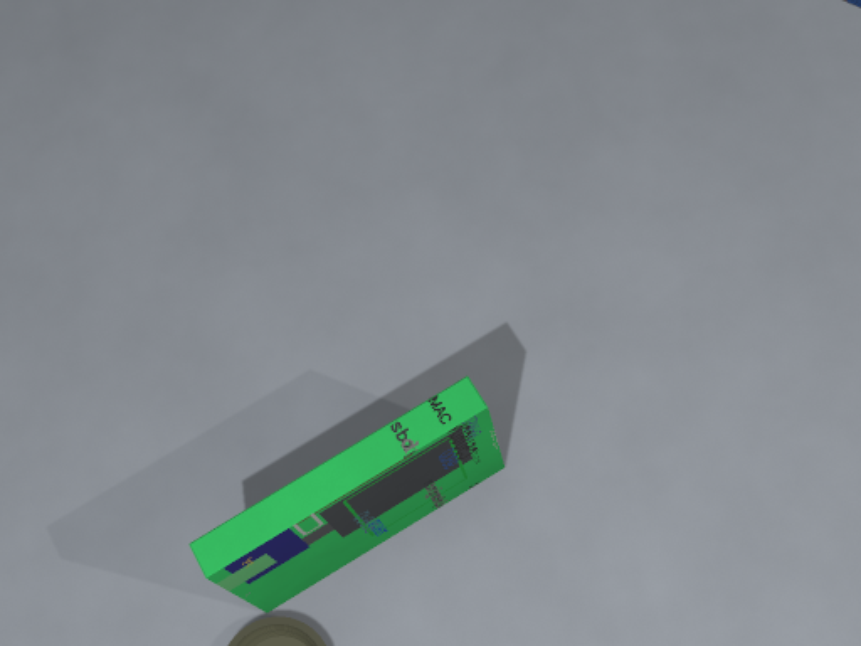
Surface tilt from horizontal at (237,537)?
0°

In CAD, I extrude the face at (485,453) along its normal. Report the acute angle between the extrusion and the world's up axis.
90°

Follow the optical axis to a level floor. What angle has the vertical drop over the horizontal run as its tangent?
68°

